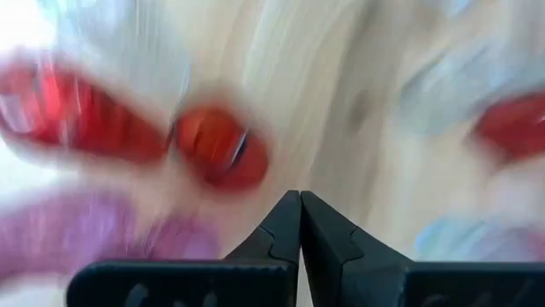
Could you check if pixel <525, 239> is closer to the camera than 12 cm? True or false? False
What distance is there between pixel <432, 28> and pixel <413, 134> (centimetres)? Approximately 12.9 cm
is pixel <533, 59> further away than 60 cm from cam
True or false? False
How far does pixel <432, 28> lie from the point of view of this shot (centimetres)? Approximately 32.4 cm
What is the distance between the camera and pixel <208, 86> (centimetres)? Approximately 26.3 cm
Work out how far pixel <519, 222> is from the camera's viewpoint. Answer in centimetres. Approximately 29.3 cm
